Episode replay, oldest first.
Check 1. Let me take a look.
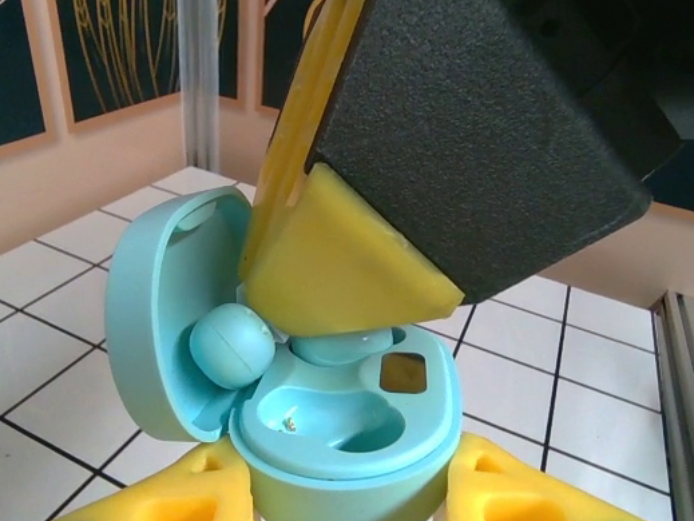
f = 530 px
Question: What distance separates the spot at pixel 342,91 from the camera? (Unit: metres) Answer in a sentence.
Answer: In camera coordinates, the spot at pixel 342,91 has a depth of 0.07 m.

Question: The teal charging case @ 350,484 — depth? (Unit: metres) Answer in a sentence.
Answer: The depth at the teal charging case @ 350,484 is 0.07 m.

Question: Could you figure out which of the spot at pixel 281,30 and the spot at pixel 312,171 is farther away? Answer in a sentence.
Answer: Comparing the spot at pixel 281,30 with the spot at pixel 312,171, the object at greater depth is the spot at pixel 281,30.

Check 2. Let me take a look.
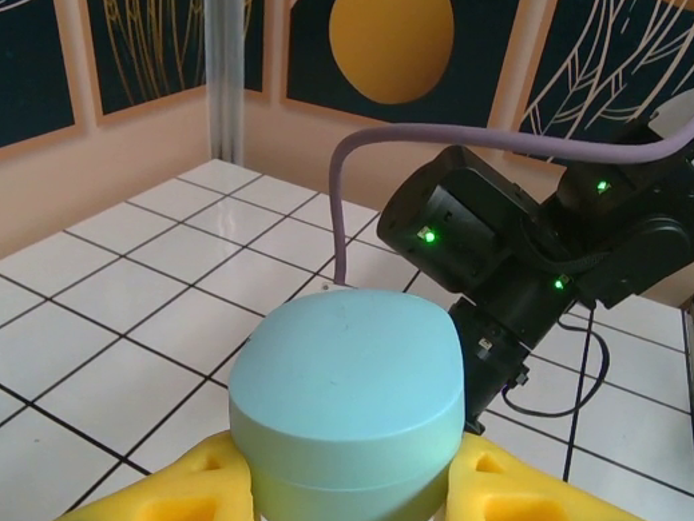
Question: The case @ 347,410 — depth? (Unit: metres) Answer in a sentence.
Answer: Seen from the camera, the case @ 347,410 lies at a depth of 0.08 m.

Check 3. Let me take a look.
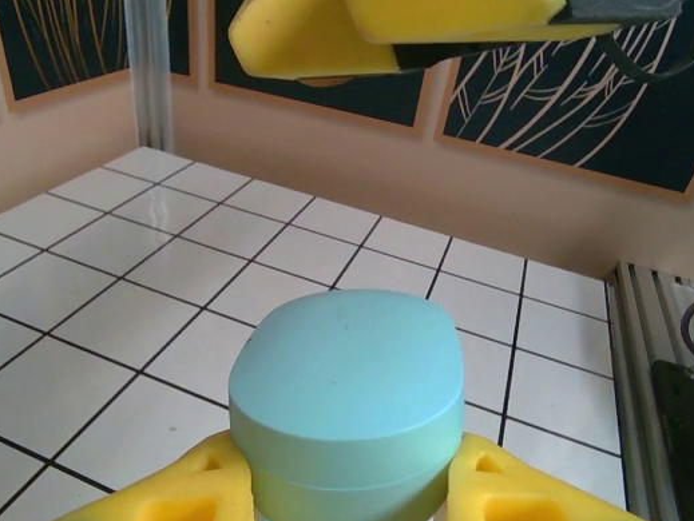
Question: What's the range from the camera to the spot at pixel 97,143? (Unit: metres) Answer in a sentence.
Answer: From the viewpoint of this photo, the spot at pixel 97,143 is 0.76 m away.

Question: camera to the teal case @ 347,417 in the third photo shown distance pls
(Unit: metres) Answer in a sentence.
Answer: The camera is separated from the teal case @ 347,417 in the third photo shown by 0.07 m.

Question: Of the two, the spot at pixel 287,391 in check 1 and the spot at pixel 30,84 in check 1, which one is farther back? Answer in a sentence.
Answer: From the camera's viewpoint, the farther of the spot at pixel 287,391 in check 1 and the spot at pixel 30,84 in check 1 is the spot at pixel 30,84 in check 1.

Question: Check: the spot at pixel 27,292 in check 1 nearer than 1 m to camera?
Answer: Yep.

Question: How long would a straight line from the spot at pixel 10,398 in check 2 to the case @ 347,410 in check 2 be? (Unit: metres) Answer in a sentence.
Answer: The distance of the spot at pixel 10,398 in check 2 from the case @ 347,410 in check 2 is about 0.44 m.

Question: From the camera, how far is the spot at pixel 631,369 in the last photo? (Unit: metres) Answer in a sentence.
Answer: Measured from the camera, the spot at pixel 631,369 in the last photo is 0.54 m away.

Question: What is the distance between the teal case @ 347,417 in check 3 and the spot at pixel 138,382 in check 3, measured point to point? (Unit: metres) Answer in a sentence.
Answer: The segment joining the teal case @ 347,417 in check 3 and the spot at pixel 138,382 in check 3 has a length of 0.41 m.

